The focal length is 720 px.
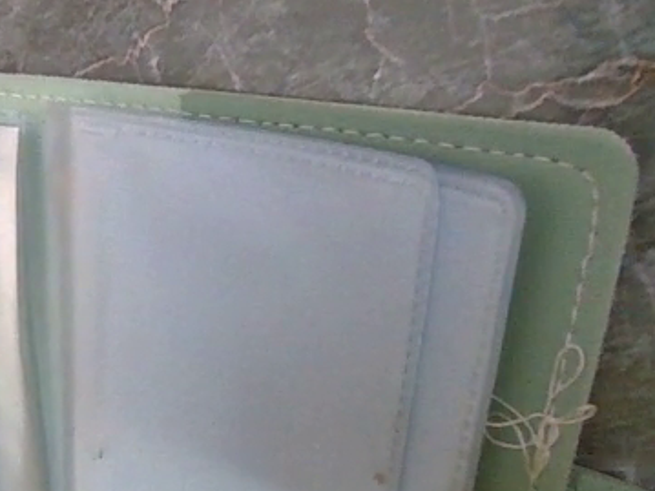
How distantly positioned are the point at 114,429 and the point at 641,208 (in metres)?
0.086

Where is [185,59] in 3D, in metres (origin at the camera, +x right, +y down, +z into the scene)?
(-0.021, -0.027, 0.103)

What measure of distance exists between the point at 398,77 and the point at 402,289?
2.6cm

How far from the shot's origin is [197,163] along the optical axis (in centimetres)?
10.0

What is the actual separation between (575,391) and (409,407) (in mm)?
21

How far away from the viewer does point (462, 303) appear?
0.090 meters

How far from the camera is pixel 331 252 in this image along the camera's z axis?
94mm

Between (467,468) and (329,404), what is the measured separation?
20 millimetres

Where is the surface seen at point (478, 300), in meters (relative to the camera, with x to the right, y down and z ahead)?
(0.018, 0.007, 0.089)

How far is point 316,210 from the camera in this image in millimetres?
94

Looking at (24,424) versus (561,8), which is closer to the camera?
(561,8)

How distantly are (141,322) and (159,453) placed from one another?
0.075ft

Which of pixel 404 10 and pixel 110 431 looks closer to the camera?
pixel 404 10

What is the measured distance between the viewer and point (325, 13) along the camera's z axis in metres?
0.094

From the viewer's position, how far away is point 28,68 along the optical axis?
0.114 m

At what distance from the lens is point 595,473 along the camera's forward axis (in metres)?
0.092

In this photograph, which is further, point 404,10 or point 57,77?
point 57,77

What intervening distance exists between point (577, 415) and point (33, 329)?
88 millimetres

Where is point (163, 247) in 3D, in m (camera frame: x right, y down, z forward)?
(-0.024, 0.000, 0.104)

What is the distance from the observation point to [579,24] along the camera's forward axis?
8.4cm

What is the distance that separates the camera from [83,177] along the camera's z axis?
10.9 centimetres
